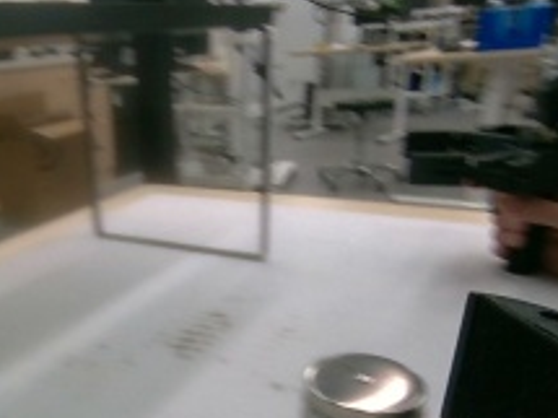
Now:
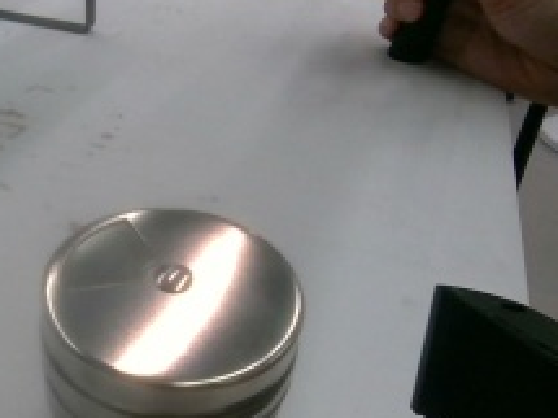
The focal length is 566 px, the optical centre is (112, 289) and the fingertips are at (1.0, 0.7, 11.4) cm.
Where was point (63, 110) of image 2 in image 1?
[254, 312]
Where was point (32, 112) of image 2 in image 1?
[233, 314]
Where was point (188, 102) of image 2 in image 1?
[344, 307]
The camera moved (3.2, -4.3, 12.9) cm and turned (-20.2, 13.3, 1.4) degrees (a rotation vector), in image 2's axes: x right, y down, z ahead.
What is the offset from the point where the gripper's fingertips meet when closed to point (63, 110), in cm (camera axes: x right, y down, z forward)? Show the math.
Match in image 1: (254, 312)
Lens distortion: small
Without the rotation = (254, 312) rotated by (20.2, -13.3, -1.4) degrees = (120, 106)
Disparity in x = 120 - 63 = 57 px
Pixels from centre = 120 - 112 = 8 px
Depth = (focal length * move right - pixels from centre * move ahead) / disparity = (566 * 3.2 - 8 * 12.9) / 57 = (1811.2 - 103.2) / 57 = 1708 / 57 = 30.0 cm
Right of the camera = (x - centre x) * depth / focal length = (63 - 112) * 30.0 / 566 = -2.6 cm
Down from the camera = (y - centre y) * depth / focal length = (110 - 289) * 30.0 / 566 = -9.5 cm
From the fingertips = (right, down, depth) - fingertips = (-2.6, -9.5, 30.0) - (1.0, 0.7, 11.4) = (-3.6, -10.2, 18.6) cm
Between the fingers? no
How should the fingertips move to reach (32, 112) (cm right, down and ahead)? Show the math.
Match in image 1: (233, 314)
Lens distortion: small
Without the rotation = (233, 314) rotated by (20.2, -13.3, -1.4) degrees = (99, 108)
Disparity in x = 99 - 32 = 67 px
Pixels from centre = 99 - 112 = -13 px
Depth = (focal length * move right - pixels from centre * move ahead) / disparity = (566 * 3.2 - (-13) * 12.9) / 67 = (1811.2 - (-167.7)) / 67 = 1978.9 / 67 = 29.5 cm
Right of the camera = (x - centre x) * depth / focal length = (32 - 112) * 29.5 / 566 = -4.2 cm
Down from the camera = (y - centre y) * depth / focal length = (112 - 289) * 29.5 / 566 = -9.2 cm
From the fingertips = (right, down, depth) - fingertips = (-4.2, -9.2, 29.5) - (1.0, 0.7, 11.4) = (-5.2, -9.9, 18.1) cm
Between the fingers? no
